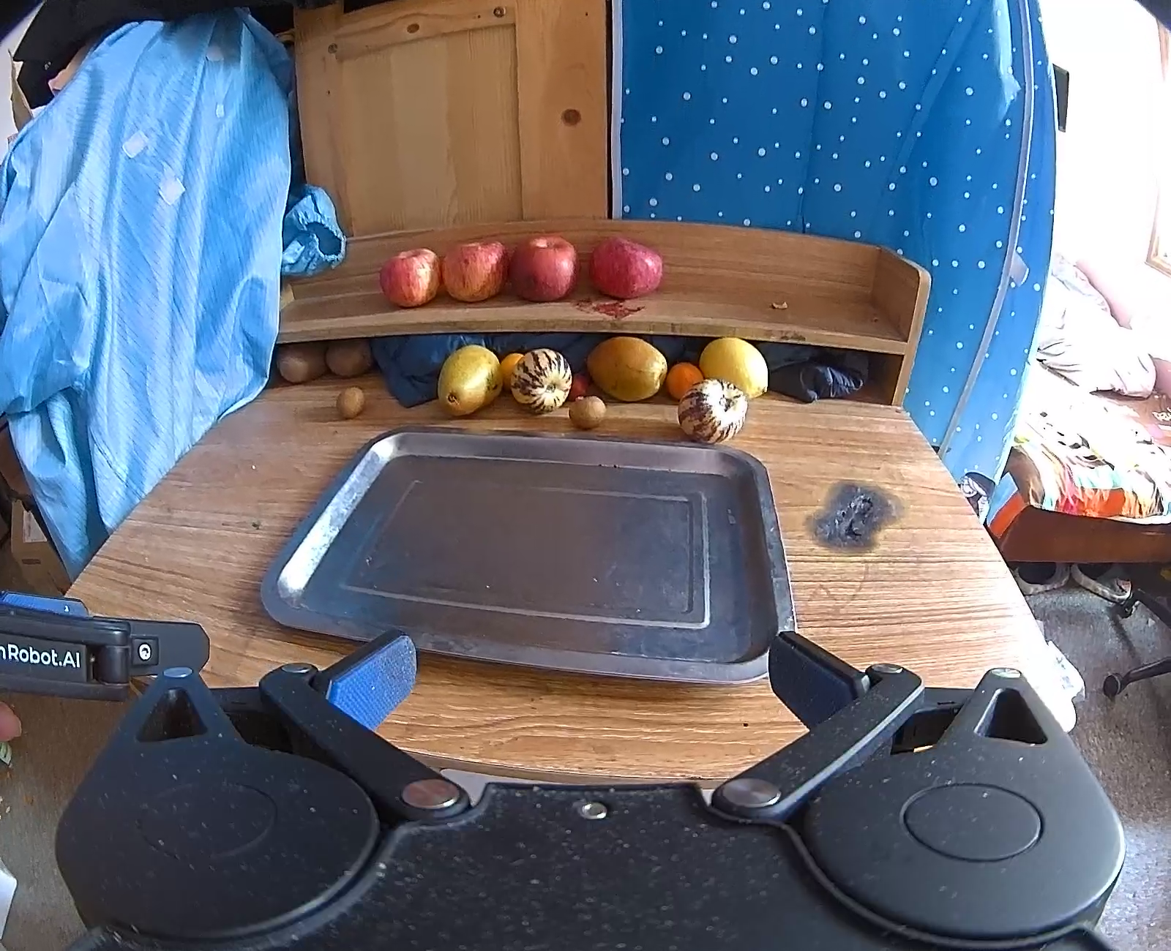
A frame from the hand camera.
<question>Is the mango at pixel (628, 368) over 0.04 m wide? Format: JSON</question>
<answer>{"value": true}</answer>
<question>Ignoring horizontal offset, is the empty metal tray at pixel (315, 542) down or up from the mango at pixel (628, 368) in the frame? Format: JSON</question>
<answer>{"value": "down"}</answer>
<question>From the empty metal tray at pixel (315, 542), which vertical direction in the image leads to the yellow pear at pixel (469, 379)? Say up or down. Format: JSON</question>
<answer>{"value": "up"}</answer>
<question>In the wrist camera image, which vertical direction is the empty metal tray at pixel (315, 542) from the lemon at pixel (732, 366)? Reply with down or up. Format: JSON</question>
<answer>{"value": "down"}</answer>
